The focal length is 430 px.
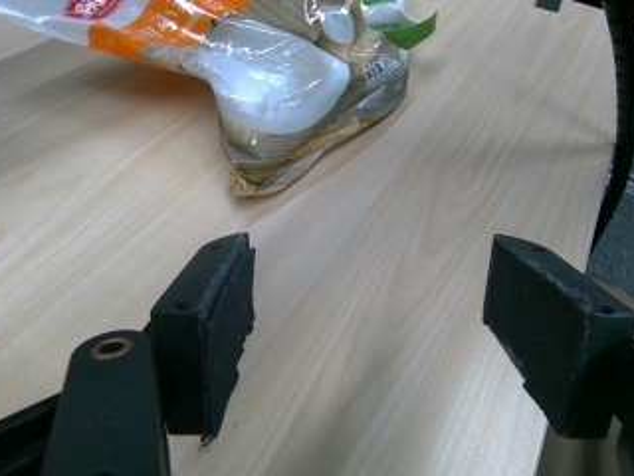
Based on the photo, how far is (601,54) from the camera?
1.082 feet

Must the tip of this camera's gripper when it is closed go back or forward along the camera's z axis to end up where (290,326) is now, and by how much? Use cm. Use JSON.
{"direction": "forward", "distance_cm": 6.1}

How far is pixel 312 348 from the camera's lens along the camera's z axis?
0.550ft

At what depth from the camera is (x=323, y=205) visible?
214 mm

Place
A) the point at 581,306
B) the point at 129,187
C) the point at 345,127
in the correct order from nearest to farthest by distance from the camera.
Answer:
the point at 581,306 → the point at 129,187 → the point at 345,127

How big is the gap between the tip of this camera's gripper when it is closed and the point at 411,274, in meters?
0.085

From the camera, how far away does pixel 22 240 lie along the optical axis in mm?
192

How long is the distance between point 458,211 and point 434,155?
1.65 inches

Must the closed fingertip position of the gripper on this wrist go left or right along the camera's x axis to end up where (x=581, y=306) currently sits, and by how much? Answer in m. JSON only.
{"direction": "right", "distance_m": 0.030}

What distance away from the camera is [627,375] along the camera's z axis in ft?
0.221

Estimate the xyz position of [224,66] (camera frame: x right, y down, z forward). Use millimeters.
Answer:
(-46, -86, 216)

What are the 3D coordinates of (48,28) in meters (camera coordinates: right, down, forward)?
(-0.143, -0.111, 0.231)

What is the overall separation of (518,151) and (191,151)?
187 millimetres

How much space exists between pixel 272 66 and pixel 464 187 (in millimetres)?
120

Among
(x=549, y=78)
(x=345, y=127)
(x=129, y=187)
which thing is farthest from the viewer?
(x=549, y=78)

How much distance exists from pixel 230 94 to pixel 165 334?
158mm

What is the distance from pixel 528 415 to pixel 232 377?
123 millimetres

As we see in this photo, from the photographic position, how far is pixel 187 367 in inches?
2.79

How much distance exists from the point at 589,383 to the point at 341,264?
0.419 ft

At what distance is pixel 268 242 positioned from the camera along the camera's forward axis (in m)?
0.199

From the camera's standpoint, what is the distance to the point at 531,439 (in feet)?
0.487

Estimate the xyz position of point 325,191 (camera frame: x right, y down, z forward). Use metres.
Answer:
(0.005, -0.024, 0.221)

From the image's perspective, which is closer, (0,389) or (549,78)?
(0,389)

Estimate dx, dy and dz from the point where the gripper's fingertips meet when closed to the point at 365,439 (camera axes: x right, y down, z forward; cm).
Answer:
(0.2, 6.3, 3.5)

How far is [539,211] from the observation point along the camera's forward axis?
0.220m

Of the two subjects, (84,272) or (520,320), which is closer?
(520,320)
